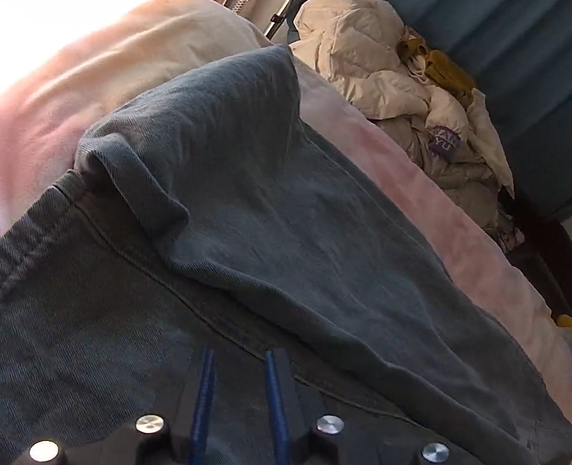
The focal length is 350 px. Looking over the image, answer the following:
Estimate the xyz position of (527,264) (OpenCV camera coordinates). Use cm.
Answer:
(78.7, 7.7, 93.1)

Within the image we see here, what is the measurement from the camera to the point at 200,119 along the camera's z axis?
0.186 m

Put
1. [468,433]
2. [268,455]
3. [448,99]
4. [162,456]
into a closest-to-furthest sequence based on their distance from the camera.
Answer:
[162,456] < [268,455] < [468,433] < [448,99]

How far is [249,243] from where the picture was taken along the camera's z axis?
0.222m

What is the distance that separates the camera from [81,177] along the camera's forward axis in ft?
0.483

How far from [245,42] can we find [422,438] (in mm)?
418

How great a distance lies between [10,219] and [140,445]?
0.449 ft

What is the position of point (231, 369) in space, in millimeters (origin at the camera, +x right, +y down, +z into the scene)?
(-28, 74, 179)

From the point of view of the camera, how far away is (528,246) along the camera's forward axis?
0.954 m

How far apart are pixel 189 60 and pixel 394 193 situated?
0.263m

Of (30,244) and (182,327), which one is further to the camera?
(182,327)

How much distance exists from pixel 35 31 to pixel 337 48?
2.507ft

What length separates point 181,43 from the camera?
0.907 feet

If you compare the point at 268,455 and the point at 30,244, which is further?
the point at 268,455

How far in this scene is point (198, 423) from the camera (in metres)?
0.073

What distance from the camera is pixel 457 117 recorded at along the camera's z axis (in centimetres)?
86.4

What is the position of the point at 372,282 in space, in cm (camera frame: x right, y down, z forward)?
(7.7, 4.2, 29.9)

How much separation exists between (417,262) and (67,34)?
0.395 metres

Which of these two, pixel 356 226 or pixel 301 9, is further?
pixel 301 9

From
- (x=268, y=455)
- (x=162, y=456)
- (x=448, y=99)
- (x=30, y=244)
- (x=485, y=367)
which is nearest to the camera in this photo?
(x=162, y=456)

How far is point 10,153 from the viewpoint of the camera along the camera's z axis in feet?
0.493

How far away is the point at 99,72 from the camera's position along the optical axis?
215 millimetres

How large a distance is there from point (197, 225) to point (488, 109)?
1.527 metres
